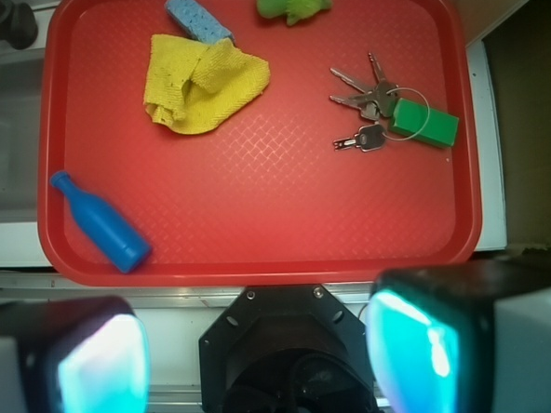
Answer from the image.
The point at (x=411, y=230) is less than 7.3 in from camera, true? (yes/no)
no
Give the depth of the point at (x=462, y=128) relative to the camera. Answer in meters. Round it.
approx. 0.29 m
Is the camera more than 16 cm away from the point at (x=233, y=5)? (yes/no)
yes
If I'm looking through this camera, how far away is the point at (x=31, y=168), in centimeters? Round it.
approx. 28 cm
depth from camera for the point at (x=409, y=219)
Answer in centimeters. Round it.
approx. 30 cm
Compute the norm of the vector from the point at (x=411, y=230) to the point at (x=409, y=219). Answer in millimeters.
approx. 10 mm
